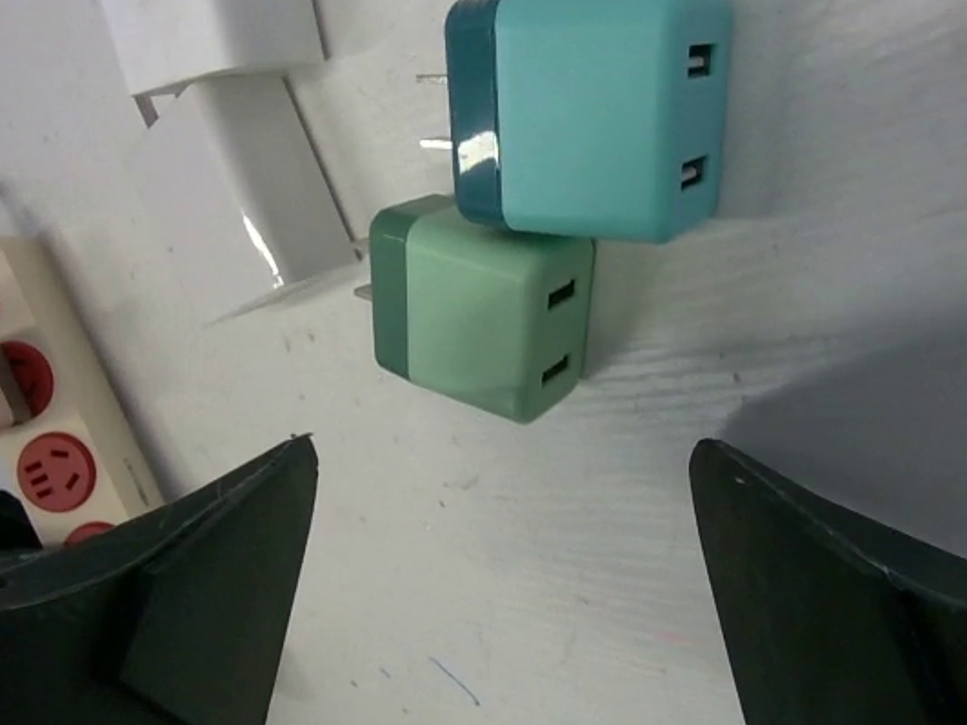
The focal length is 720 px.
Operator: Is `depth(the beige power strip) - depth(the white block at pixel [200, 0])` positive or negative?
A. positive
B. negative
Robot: A.
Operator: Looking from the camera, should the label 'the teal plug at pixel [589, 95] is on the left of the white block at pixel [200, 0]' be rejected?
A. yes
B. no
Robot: A.
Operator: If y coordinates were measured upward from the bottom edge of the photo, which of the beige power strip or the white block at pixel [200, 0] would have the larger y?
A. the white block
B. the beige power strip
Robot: A.
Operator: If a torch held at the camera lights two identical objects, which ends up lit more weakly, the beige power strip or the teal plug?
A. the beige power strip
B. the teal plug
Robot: A.
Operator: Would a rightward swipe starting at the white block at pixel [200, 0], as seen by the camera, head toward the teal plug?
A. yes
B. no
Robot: A.
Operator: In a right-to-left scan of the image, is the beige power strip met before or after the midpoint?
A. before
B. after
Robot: B.
